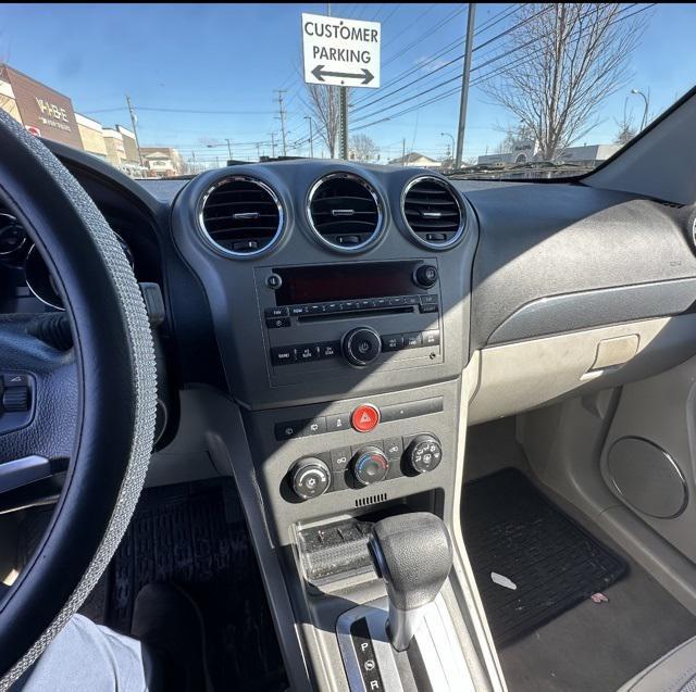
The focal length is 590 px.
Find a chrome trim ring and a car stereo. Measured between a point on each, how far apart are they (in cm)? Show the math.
Chrome trim ring: at (227, 250), depth ≈ 63.3 cm
Car stereo: at (349, 315), depth ≈ 66.9 cm
Difference across the image ≈ 14.7 cm
Depth difference = 66.9 − 63.3 = 3.6 cm
Distance = √(difference across the image² + depth difference²) = √(14.7² + 3.6²) = 15.1 cm
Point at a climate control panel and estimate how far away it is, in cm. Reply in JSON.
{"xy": [364, 465], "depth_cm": 69.9}
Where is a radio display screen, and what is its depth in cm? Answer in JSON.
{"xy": [345, 281], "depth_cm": 66.8}
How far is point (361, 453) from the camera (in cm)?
70.1
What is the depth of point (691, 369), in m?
0.935
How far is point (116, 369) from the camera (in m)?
0.375
